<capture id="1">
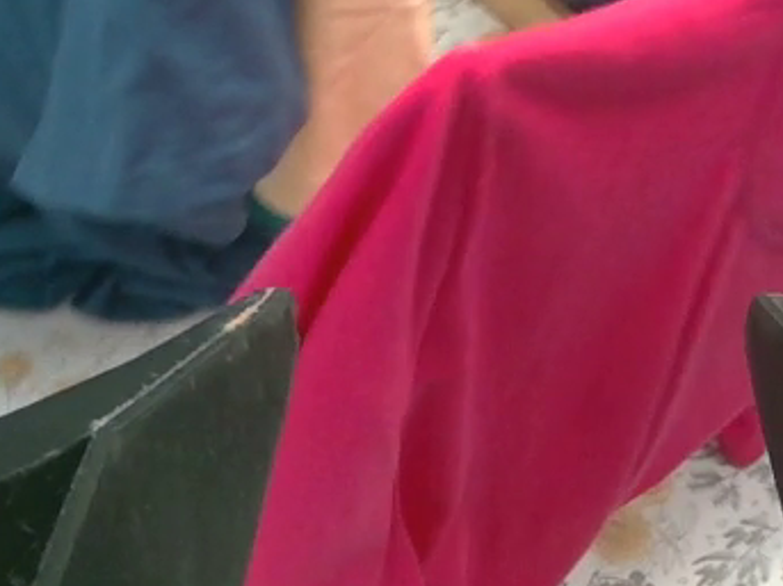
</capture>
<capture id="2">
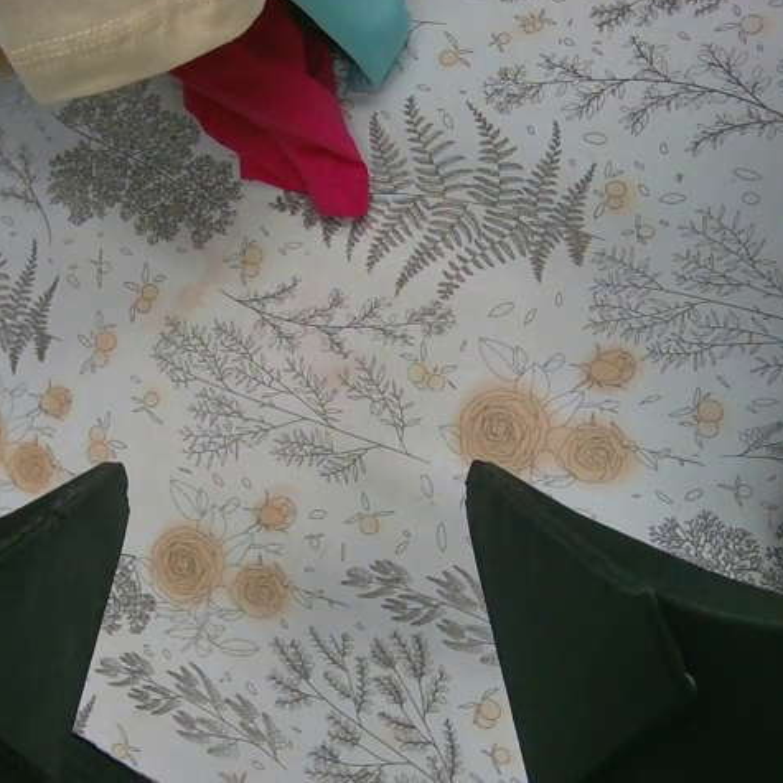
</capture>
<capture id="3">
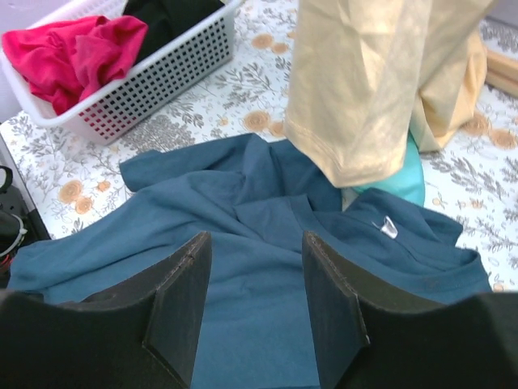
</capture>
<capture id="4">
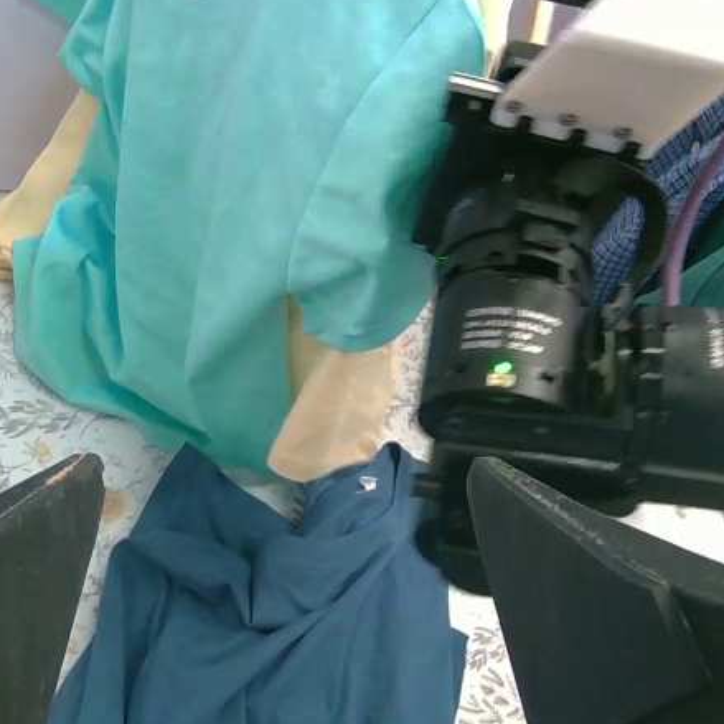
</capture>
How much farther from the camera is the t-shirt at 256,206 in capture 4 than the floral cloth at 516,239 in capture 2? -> 3.2 inches
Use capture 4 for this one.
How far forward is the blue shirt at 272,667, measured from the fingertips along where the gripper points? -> 2.5 inches
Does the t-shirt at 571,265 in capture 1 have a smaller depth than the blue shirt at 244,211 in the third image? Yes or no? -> yes
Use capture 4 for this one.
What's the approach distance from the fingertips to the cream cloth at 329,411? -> 6.7 inches
